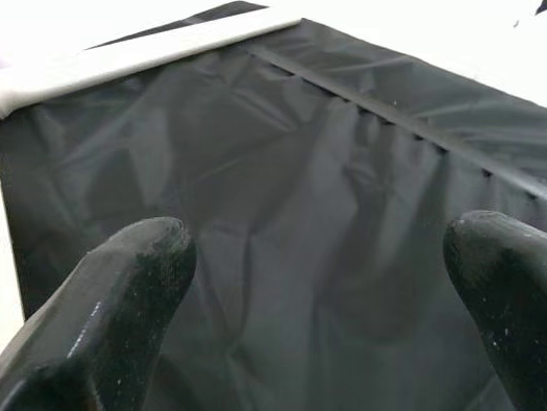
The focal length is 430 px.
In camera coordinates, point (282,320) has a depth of 0.250 m.
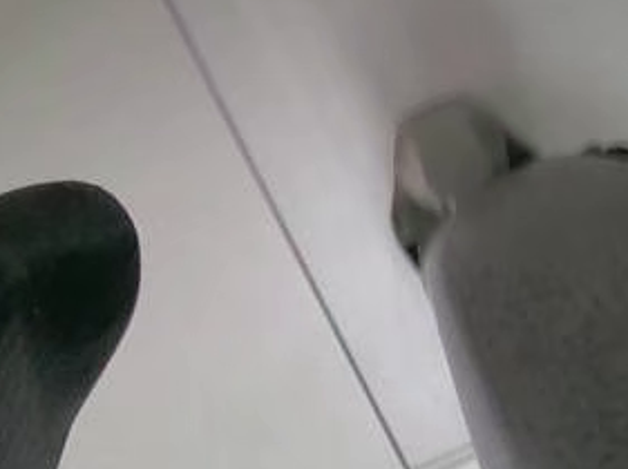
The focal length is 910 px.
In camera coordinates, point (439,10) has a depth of 0.603 m.
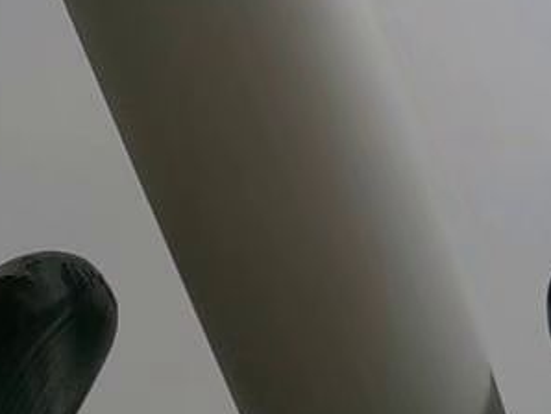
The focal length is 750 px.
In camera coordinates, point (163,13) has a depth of 0.075 m.
